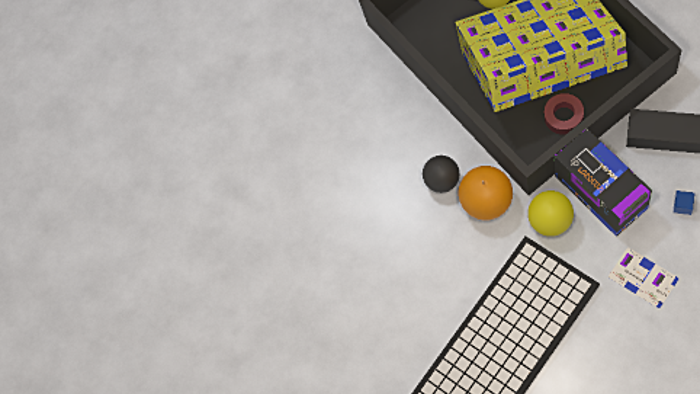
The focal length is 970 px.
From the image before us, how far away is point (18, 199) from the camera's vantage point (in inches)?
63.60

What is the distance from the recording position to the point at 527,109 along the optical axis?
1.482 meters

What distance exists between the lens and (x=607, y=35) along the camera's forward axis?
4.471 ft

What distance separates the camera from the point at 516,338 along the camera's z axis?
1.349 metres

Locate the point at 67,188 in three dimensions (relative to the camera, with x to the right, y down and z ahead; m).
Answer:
(-0.450, -0.013, 1.604)

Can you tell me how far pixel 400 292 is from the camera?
4.678 feet

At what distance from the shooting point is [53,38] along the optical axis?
5.620 feet

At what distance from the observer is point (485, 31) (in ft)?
4.740

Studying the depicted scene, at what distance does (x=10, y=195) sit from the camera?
162.1cm

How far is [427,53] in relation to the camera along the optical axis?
5.093 feet

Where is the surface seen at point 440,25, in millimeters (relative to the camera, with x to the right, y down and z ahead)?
(148, -276, 1565)

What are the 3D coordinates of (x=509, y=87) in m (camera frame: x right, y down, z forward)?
(0.228, -0.156, 1.379)
